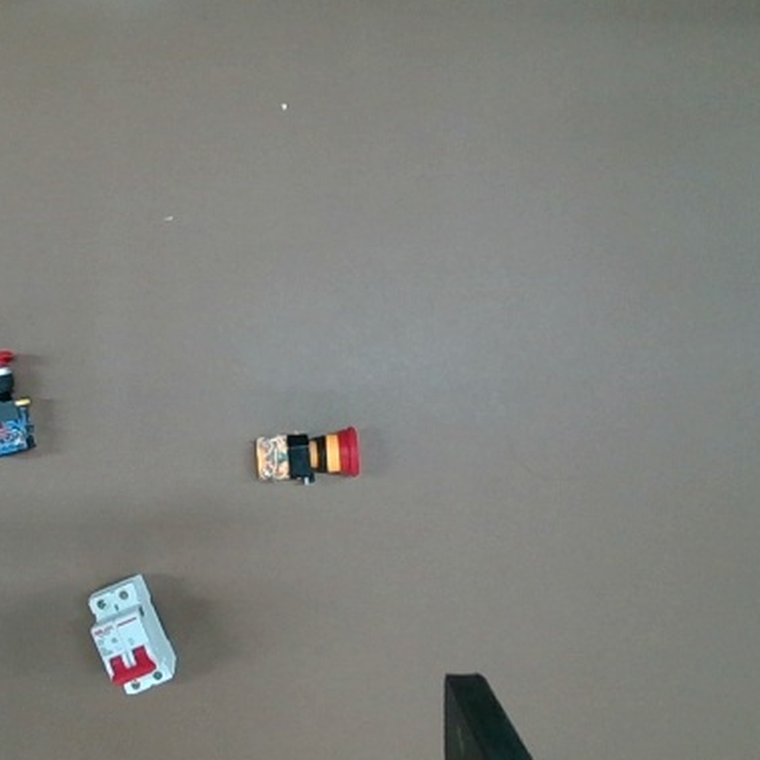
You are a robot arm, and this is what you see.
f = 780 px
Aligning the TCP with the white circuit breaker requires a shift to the left.
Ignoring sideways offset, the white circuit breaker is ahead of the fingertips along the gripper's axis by 37 cm.
